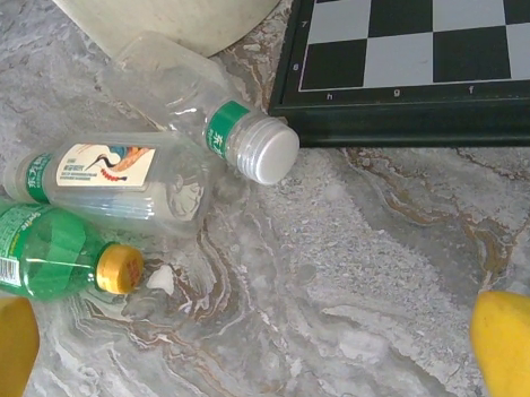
(1) If this image were projected onto a thin translucent screen, which side of the white-capped bottle @ <179, 89> would the green bottle @ <36, 251> seem to be on, left or right, to someone standing behind the screen?
Solution: right
(2) Which side of the green bottle @ <36, 251>, right or left as the camera sees it, would you poke so that it slides farther from the white-capped bottle @ <179, 89>?
Solution: right
(3) If someone viewed this photo upside down, would the white-capped bottle @ <179, 89> look higher than the green bottle @ <36, 251> to them?
Solution: no
